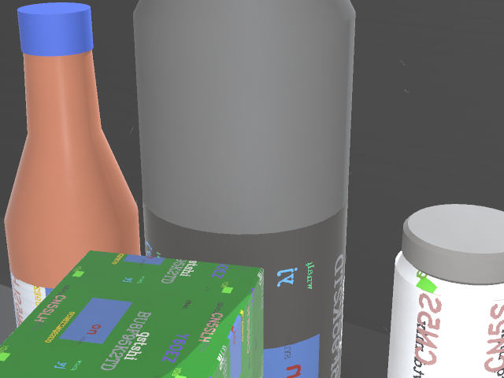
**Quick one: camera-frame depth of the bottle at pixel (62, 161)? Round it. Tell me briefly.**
Somewhere near 0.36 m.

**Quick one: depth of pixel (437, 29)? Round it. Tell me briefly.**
Somewhere near 0.71 m.

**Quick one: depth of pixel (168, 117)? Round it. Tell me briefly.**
Somewhere near 0.32 m.

